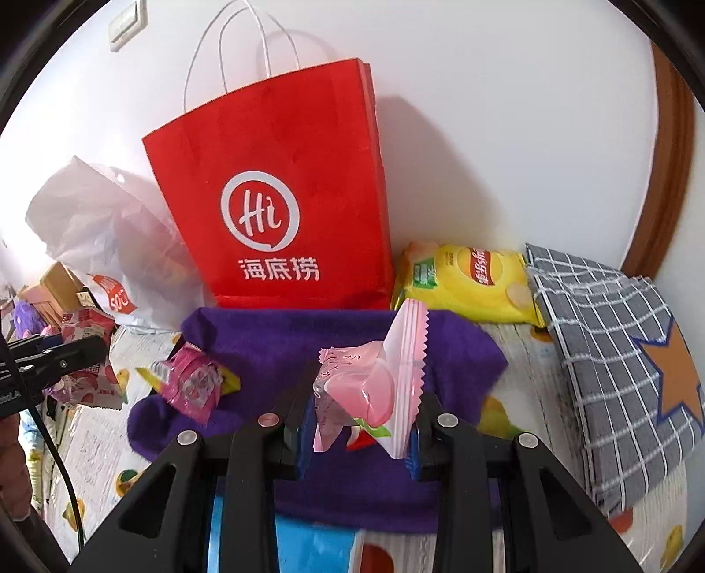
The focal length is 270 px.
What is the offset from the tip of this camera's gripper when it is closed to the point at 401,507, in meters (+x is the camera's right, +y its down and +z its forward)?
(0.033, 0.127, 0.037)

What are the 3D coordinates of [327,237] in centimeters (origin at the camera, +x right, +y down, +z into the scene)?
(-2.8, -5.6, 23.8)

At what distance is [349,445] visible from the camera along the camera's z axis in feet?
0.675

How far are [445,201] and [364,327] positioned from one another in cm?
19.3

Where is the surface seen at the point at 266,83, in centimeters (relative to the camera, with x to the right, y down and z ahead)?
(-6.8, -16.0, 14.3)

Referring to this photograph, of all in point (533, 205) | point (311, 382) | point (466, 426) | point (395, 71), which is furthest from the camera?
point (533, 205)

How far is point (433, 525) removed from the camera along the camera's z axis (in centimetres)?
13.2

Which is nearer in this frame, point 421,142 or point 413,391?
point 413,391

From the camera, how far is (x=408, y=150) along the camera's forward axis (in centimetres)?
28.7

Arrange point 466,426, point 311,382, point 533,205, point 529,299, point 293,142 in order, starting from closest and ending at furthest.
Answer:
point 466,426 → point 311,382 → point 293,142 → point 529,299 → point 533,205

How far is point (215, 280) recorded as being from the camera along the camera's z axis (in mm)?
303

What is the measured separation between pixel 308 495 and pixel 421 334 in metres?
0.189

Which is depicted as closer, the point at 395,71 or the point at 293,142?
the point at 293,142

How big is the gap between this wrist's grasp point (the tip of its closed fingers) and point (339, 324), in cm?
16.9

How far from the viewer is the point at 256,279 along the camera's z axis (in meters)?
0.290

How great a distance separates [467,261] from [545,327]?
0.429 feet

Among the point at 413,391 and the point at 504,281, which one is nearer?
the point at 413,391

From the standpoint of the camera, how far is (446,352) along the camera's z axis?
9.95 inches

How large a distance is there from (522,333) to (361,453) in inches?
8.72

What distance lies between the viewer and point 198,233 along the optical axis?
25.5 cm

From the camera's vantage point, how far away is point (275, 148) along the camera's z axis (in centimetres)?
18.4

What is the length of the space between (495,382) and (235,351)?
0.973 feet

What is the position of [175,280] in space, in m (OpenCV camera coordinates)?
(-0.249, -0.026, 0.306)

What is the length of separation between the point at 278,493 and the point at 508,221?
0.418 m

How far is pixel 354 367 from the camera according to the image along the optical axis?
0.102 metres

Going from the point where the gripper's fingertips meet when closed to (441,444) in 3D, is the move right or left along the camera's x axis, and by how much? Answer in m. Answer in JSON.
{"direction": "right", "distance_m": 0.024}

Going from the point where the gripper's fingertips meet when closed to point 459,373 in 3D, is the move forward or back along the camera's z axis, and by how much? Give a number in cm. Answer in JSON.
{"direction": "forward", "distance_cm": 10.2}
